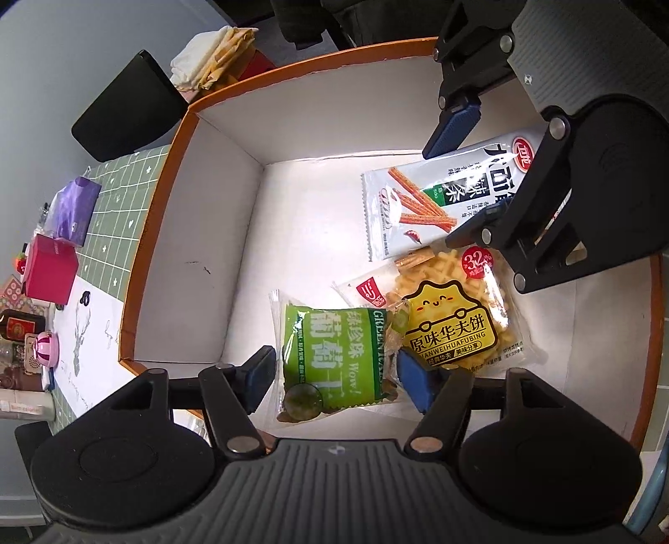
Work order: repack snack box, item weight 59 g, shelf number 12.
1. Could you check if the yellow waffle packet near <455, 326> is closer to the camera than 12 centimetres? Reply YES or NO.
NO
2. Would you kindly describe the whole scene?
A robot's black gripper reaches over an open white box with an orange-brown rim, which holds a few packaged snacks. Another black gripper comes in from the upper right, near one of the packets. In the background there is a green gridded surface with assorted items on it, next to a grey wall.
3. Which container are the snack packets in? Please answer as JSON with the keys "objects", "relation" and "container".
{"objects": "snack packets", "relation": "in", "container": "white box with an orange-brown rim"}
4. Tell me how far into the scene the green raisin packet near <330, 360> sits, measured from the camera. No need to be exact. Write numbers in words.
fourteen centimetres
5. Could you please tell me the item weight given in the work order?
It is 59 g.
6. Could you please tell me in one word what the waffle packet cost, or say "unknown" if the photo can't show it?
Unknown
